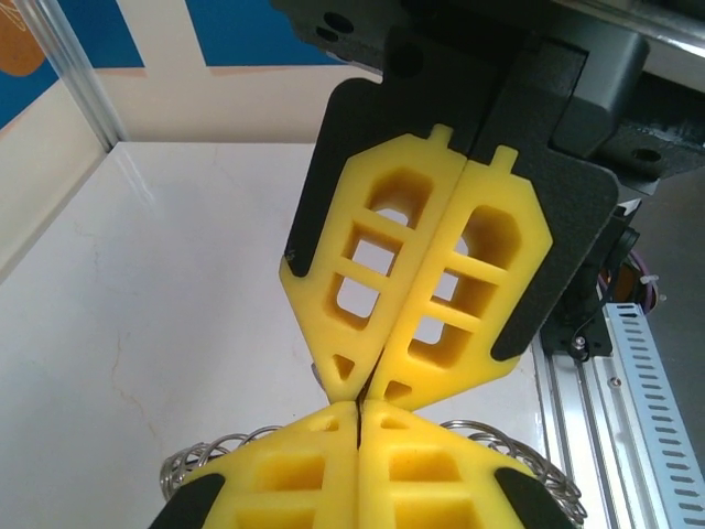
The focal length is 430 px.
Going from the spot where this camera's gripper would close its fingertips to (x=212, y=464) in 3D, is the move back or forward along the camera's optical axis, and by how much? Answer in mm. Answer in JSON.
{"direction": "back", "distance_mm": 26}

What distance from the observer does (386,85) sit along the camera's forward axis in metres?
0.074

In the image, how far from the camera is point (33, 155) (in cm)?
68.6

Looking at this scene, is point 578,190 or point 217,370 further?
point 217,370

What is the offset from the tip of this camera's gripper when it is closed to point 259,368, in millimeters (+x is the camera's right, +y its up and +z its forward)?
(-107, -83, 392)

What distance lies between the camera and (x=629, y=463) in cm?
39.2

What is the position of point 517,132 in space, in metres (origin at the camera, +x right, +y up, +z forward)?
(0.027, 0.022, 0.071)

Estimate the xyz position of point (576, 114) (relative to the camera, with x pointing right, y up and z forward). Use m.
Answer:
(0.036, 0.024, 0.069)

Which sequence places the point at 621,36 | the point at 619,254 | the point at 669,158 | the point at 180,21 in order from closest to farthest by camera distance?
the point at 621,36 → the point at 669,158 → the point at 619,254 → the point at 180,21

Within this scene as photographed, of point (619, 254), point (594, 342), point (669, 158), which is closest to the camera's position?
point (669, 158)

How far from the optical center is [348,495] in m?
0.059

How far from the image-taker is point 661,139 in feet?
0.284

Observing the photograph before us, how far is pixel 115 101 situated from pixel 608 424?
902 mm

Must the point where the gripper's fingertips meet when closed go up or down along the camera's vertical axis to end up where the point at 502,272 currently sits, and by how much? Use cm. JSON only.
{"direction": "up", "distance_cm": 3.3}

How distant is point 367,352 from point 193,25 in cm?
73.9

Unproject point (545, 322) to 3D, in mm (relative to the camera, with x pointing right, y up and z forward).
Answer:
(214, -65, 479)

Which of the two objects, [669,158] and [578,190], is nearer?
[578,190]

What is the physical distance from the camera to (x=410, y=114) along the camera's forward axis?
0.074 meters

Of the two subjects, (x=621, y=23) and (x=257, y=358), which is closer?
(x=621, y=23)

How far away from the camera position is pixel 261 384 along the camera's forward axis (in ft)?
1.551

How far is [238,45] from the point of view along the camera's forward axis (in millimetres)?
679

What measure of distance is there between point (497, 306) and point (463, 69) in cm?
4.2

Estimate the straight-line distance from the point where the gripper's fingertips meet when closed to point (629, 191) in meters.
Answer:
0.089

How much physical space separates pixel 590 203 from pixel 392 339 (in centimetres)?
4.4

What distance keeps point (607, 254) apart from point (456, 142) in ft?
1.336

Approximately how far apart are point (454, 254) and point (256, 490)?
0.050m

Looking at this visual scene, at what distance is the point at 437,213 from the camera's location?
0.256ft
